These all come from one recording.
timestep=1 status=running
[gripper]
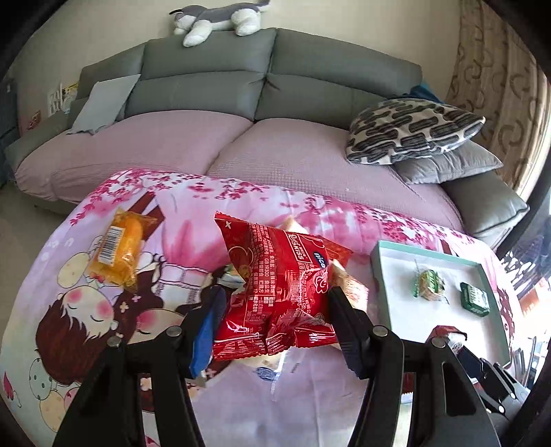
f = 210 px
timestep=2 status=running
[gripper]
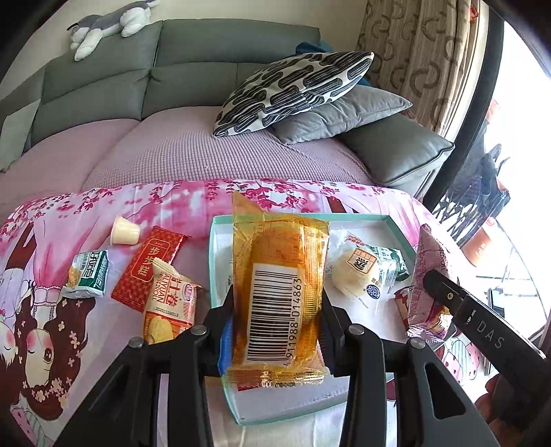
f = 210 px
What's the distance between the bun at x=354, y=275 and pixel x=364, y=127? It's about 19.7 in.
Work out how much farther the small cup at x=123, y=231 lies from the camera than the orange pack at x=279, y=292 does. About 5.1 in further away.
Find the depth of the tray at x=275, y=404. Roughly 5.9 in from the viewpoint.
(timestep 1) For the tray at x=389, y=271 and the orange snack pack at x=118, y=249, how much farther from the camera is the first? It's 3.0 in deeper.
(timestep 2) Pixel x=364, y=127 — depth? Close to 20.3 in.
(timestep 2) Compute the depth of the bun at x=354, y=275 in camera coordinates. The bun at x=354, y=275 sits about 8.4 in away.
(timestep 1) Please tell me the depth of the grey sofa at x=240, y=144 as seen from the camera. 21.8 in.
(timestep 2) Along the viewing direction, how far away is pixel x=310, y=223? Close to 4.2 in.
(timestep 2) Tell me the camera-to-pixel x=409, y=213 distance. Depth: 15.8 in.
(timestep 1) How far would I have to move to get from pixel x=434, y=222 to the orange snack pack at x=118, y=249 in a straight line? They're about 24.4 in apart.
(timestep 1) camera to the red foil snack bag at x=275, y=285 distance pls 3.6 in or so.
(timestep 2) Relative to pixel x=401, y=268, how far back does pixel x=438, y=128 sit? 11.3 in.
